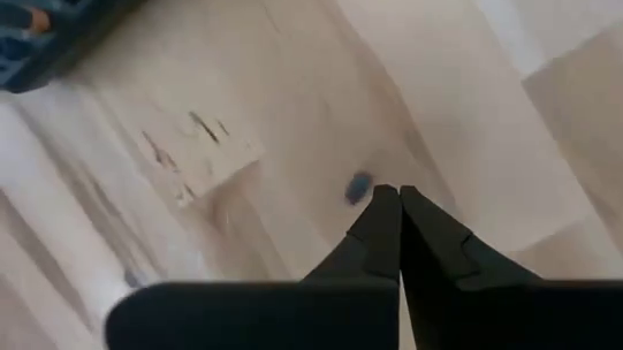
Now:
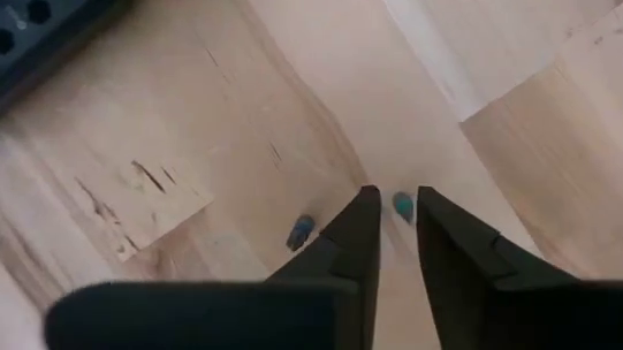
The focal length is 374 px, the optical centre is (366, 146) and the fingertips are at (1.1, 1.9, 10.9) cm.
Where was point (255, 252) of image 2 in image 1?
[306, 211]
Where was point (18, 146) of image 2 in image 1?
[88, 94]
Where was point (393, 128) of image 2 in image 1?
[450, 86]
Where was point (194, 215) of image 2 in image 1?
[246, 167]
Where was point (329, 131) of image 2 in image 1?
[384, 90]
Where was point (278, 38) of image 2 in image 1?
out of view
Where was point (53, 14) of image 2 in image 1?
out of view
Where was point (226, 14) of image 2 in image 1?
out of view
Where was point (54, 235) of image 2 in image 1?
[122, 181]
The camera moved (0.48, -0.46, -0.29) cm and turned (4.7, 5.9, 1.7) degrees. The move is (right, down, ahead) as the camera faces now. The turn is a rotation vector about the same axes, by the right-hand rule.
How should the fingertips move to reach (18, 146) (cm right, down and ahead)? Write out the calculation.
Match in image 1: (88, 94)
Lens distortion: small, but the shift is too small to rely on once the turn is undone
Estimated depth ≈ 13.6 cm
Right of the camera = (x - centre x) × depth / focal length = (18 - 366) × 13.6 / 374 = -12.7 cm
Down from the camera = (y - centre y) × depth / focal length = (146 - 146) × 13.6 / 374 = 0.0 cm
From the fingertips = (right, down, depth) - fingertips = (-12.7, 0.0, 13.6) - (1.1, 1.9, 10.9) = (-13.8, -1.9, 2.7) cm
Between the fingers? no
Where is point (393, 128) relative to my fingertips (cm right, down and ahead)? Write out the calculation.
Match in image 1: (450, 86)
Lens distortion: small
Corrected for the turn = (450, 86) rotated by (-4.7, -5.9, -1.7) degrees = (408, 116)
Shift in x = 408 - 393 = 15 px
Pixels from centre = 408 - 366 = 42 px
Depth = (focal length × move right - pixels from centre × move ahead) / shift = (374 × 0.48 - 42 × (-0.29)) / 15 = (179.52 - (-12.18)) / 15 = 191.7 / 15 = 12.8 cm
Right of the camera = (x - centre x) × depth / focal length = (393 - 366) × 12.8 / 374 = 0.9 cm
Down from the camera = (y - centre y) × depth / focal length = (128 - 146) × 12.8 / 374 = -0.6 cm
From the fingertips = (right, down, depth) - fingertips = (0.9, -0.6, 12.8) - (1.1, 1.9, 10.9) = (-0.2, -2.5, 1.9) cm
Between the fingers? no
